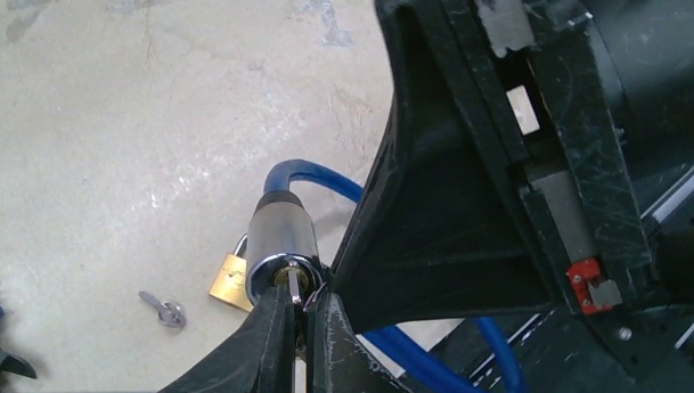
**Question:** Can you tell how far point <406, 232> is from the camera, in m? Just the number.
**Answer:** 0.15

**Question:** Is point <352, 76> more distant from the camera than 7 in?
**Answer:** Yes.

